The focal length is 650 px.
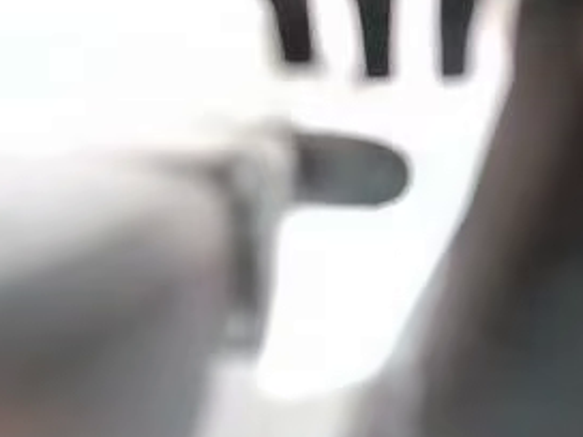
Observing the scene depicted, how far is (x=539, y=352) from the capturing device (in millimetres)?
74

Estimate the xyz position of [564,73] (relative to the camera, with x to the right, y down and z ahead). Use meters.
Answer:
(0.023, -0.012, 0.052)

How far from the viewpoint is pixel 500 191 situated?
64mm

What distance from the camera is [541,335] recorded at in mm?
72

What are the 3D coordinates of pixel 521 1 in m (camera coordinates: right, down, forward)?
(0.021, -0.020, 0.056)

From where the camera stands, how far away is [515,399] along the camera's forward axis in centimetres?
8.2

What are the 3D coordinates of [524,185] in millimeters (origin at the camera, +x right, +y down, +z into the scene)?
(22, -3, 60)

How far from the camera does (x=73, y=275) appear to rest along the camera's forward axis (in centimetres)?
9.6

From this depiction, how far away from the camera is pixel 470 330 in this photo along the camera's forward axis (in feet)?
0.254

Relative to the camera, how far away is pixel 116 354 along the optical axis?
9.6 cm

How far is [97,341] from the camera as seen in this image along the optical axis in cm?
9.4

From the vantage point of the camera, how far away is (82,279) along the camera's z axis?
0.315ft

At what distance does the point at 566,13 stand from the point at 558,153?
0.041ft

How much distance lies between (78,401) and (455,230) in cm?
5.1
